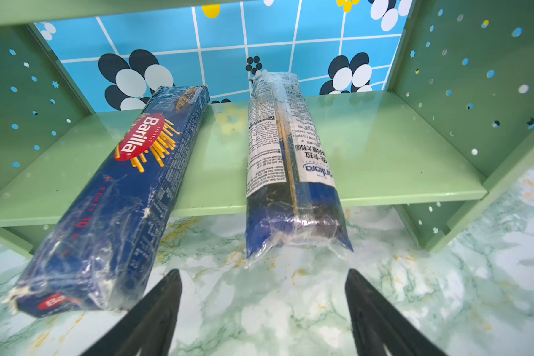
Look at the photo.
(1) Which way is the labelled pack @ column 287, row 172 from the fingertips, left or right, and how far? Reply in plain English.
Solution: Around 2.5 cm to the right.
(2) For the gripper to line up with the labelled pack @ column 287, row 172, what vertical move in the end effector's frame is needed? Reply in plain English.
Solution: Offset is 1.1 cm up.
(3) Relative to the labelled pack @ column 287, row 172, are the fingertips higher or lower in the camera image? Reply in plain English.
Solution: The fingertips are lower in the camera image.
